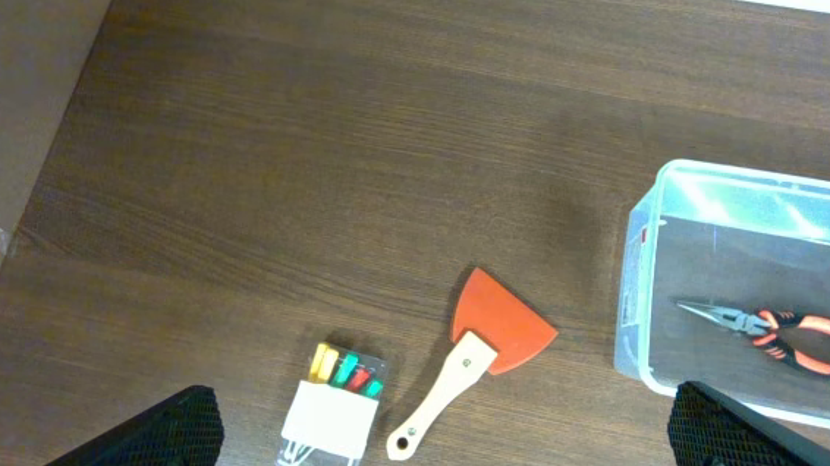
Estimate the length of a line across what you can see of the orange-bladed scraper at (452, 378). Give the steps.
Actual size ≈ 18.0 cm
Edges: (388, 457), (517, 299)
Size in the image = √((517 - 388)² + (457 - 299)²) = 204 px
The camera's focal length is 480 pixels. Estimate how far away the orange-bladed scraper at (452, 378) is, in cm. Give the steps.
Depth = focal length × actual size / size in the image = 480 × 18.0 / 204 = 42.4 cm
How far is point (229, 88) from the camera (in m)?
0.518
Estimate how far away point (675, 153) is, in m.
0.491
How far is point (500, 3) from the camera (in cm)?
54.0
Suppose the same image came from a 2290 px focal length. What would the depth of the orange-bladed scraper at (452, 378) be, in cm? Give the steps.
Depth = focal length × actual size / size in the image = 2290 × 18.0 / 204 = 202.1 cm
